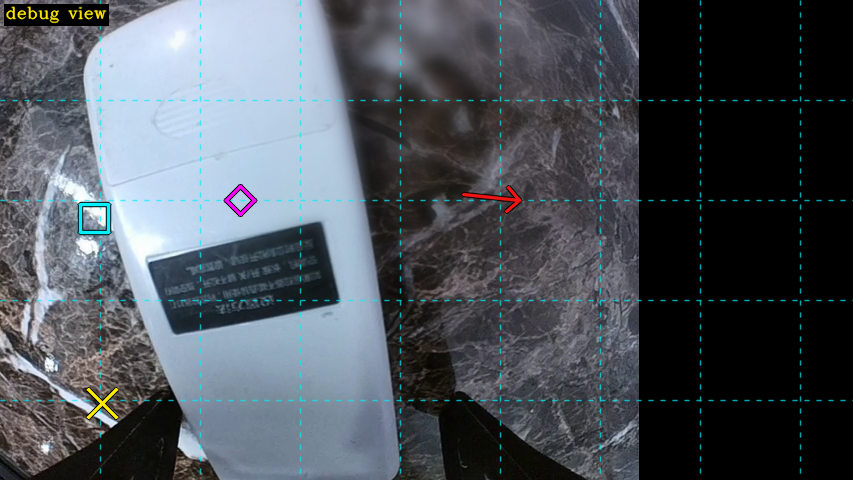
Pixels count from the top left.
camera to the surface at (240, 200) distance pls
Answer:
Approx. 6.3 cm
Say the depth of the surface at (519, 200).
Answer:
Approx. 8.0 cm
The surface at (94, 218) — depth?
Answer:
Approx. 8.2 cm
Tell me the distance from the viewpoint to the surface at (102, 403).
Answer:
Approx. 9.6 cm
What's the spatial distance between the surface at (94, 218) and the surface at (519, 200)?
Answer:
Approx. 11.6 cm
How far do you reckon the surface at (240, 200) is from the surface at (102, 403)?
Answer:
Approx. 9.5 cm
